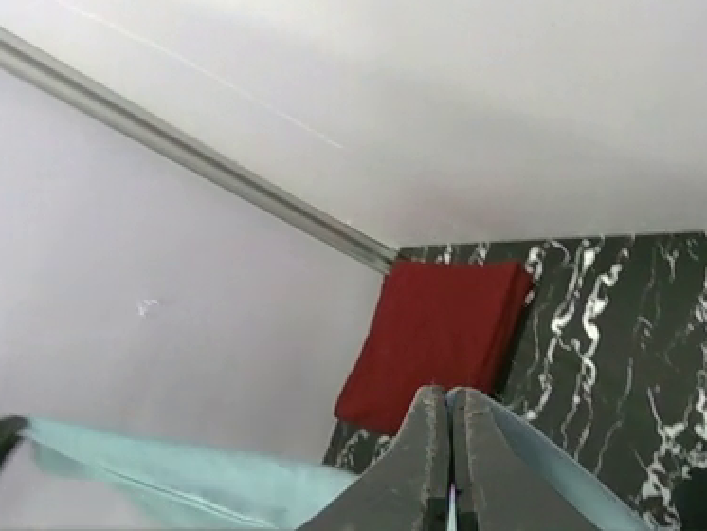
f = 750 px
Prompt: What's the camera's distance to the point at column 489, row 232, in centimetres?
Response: 86.7 cm.

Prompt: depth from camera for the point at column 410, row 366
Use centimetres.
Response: 87.9 cm.

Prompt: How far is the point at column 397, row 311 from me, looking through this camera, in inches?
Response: 37.4 in.

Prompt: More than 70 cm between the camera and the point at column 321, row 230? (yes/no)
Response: Yes.

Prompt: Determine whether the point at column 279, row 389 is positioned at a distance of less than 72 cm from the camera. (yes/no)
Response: No.

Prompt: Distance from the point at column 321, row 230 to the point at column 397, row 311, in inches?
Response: 6.3 in.

